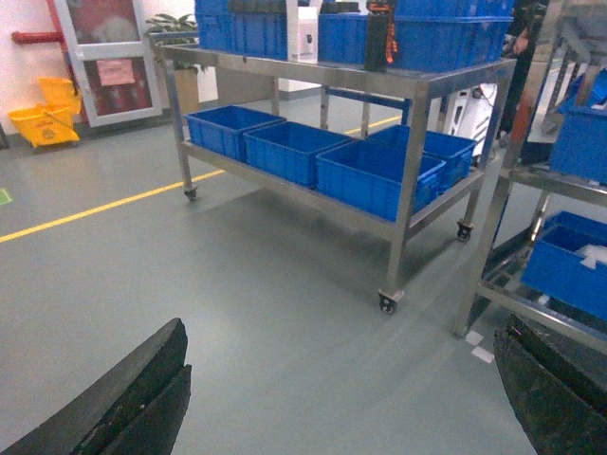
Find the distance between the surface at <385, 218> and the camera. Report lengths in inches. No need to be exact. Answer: about 56in
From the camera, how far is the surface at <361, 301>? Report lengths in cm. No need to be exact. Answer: about 159cm
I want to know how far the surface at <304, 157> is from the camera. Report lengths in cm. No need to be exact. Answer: about 157cm
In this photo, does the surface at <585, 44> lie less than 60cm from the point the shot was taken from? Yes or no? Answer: no
